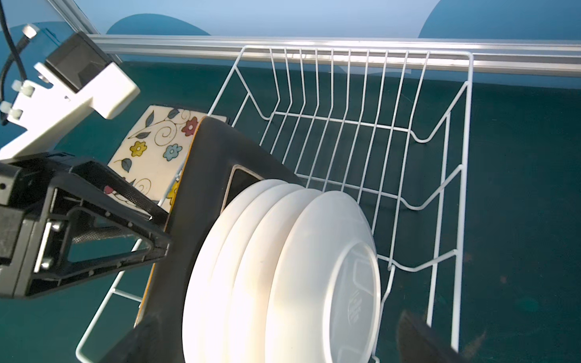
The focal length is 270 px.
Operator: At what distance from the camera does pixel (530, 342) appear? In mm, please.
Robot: 300 mm
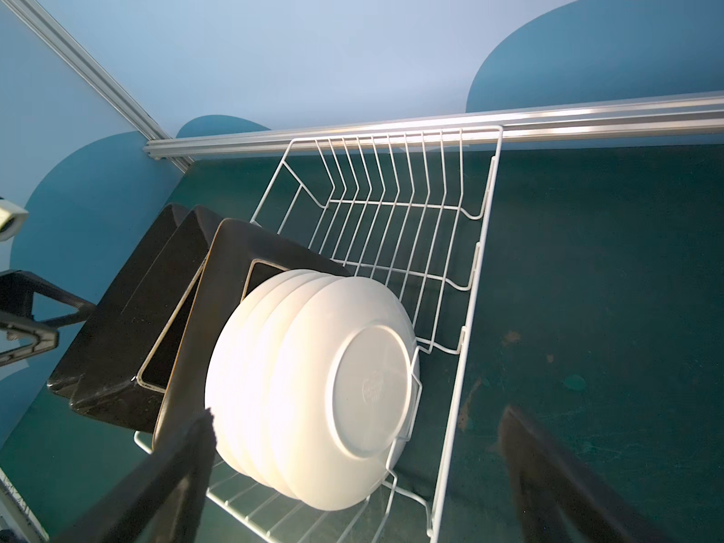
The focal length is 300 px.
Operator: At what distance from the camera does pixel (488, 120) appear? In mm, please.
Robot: 398 mm
